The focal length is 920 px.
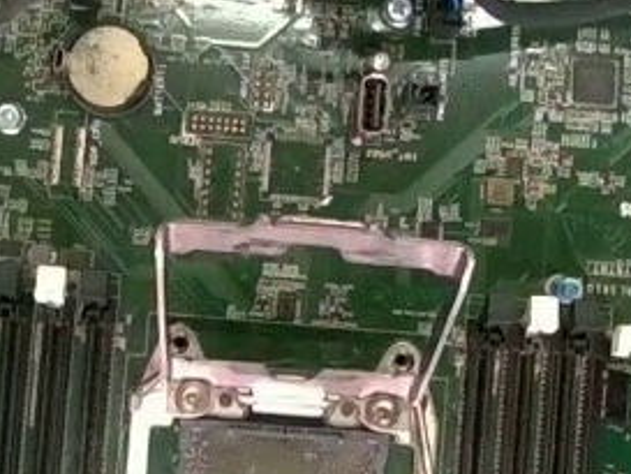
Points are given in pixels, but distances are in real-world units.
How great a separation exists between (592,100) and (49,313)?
0.147 meters

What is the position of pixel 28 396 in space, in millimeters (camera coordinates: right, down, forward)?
(-70, 39, 220)

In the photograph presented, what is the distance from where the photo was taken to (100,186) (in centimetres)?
22.7

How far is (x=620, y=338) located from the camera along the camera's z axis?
216 mm

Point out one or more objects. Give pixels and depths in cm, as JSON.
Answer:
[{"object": "glossy green motherboard", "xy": [301, 149], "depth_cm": 23.2}, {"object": "open socket", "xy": [278, 470], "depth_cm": 22.2}]

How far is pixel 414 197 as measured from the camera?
0.234 metres

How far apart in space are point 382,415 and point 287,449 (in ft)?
0.080

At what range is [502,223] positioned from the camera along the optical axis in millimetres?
235

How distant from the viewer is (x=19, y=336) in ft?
0.719

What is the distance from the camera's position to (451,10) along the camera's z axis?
0.720ft

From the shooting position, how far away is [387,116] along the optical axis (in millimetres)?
219

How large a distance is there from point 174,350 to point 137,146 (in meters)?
0.052

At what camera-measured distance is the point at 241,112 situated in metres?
0.231

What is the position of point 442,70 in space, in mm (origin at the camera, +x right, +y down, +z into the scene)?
(32, -42, 236)
